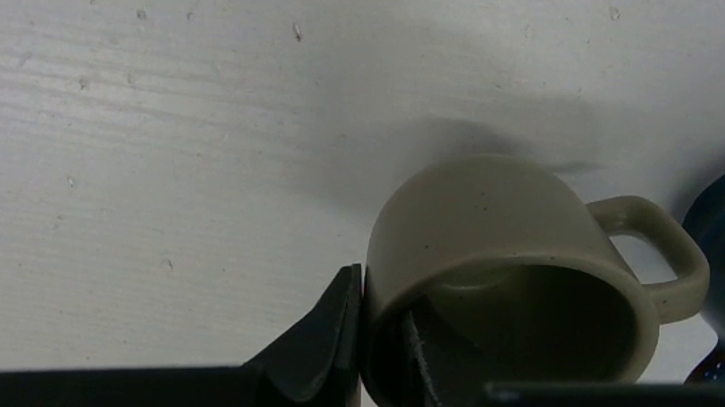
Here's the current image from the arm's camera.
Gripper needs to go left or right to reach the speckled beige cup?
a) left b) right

b

